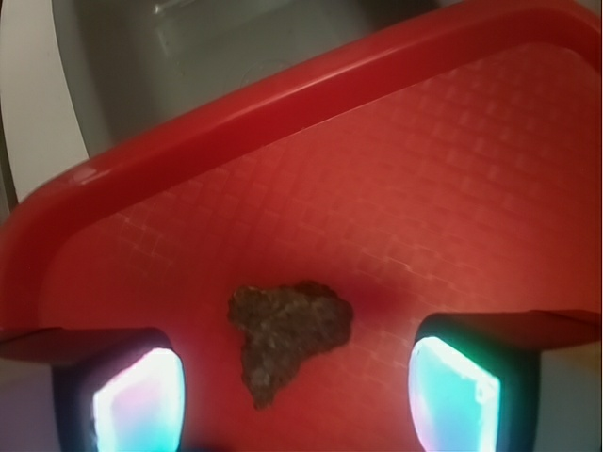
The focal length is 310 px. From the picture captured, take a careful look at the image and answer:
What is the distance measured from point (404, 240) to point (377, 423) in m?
0.070

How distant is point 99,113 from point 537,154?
187mm

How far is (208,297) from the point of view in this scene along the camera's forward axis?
12.1 cm

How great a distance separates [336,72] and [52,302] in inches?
5.81

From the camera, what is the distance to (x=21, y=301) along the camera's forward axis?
11.7 cm

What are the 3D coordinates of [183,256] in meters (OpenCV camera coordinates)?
(-0.041, 0.010, 0.124)

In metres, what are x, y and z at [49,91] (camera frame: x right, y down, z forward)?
(-0.113, -0.066, 0.138)

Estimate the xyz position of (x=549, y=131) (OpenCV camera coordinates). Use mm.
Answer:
(109, -41, 118)

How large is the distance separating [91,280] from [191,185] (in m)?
0.058

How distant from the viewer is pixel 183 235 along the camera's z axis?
12.5 centimetres

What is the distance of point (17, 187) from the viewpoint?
0.444ft

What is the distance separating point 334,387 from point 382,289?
4.1cm

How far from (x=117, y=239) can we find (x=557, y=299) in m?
0.177

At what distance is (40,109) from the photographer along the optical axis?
5.40 inches

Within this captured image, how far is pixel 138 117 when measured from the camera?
135 mm

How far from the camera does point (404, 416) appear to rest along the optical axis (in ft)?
0.366

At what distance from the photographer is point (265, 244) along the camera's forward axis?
0.123 m

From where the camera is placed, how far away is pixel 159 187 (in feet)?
0.410
